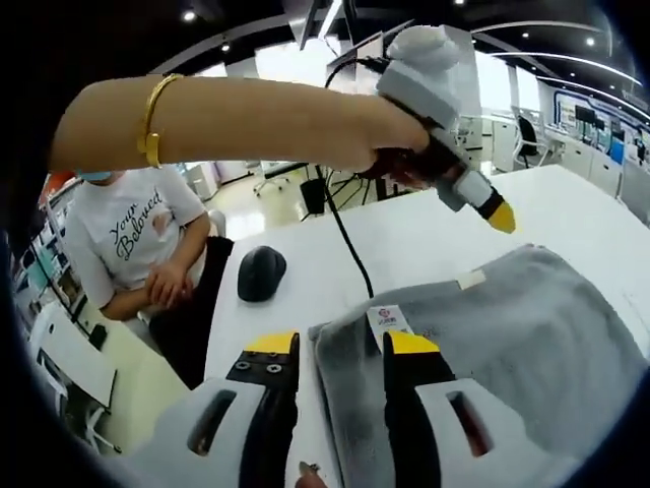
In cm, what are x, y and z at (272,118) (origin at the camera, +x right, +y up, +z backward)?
(-3.7, 6.9, -10.6)

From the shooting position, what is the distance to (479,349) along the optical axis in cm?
14.9

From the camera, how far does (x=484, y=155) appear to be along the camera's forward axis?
3.038 m

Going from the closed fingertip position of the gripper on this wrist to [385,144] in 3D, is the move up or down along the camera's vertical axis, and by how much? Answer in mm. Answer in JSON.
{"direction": "up", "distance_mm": 119}

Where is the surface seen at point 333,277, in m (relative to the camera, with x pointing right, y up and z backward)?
(-0.004, -0.049, -0.274)

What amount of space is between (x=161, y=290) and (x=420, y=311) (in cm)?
51.0

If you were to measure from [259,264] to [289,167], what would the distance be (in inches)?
8.00

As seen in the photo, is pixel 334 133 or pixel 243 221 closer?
pixel 334 133

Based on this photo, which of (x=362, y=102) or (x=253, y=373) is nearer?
(x=253, y=373)

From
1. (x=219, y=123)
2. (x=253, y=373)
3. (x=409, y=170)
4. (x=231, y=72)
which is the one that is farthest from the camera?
(x=231, y=72)

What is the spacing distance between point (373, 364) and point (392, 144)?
17.7 cm

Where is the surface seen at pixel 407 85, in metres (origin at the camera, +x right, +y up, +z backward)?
(0.049, 0.105, -0.115)

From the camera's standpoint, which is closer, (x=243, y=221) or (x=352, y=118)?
(x=352, y=118)

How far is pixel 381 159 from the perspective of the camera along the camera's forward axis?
16.4cm

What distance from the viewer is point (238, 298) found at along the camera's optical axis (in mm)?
269

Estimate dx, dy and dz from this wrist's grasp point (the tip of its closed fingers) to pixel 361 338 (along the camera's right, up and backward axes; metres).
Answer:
(0.011, -0.035, -0.054)

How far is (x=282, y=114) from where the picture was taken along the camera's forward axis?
0.106 m

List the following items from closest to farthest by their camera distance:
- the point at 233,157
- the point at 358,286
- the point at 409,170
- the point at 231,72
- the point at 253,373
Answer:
1. the point at 253,373
2. the point at 233,157
3. the point at 409,170
4. the point at 358,286
5. the point at 231,72

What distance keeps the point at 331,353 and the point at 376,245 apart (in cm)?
17.5

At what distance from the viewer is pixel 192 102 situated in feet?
0.285

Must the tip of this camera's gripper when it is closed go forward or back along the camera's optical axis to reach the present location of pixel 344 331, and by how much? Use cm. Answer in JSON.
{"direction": "forward", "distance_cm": 5.9}

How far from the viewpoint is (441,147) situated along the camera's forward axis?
12.9 cm

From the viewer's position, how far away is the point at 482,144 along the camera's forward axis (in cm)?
298.9

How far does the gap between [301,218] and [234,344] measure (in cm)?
200.1

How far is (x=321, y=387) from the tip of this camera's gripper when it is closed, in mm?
85

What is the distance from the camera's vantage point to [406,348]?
90 mm

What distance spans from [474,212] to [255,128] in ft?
1.228
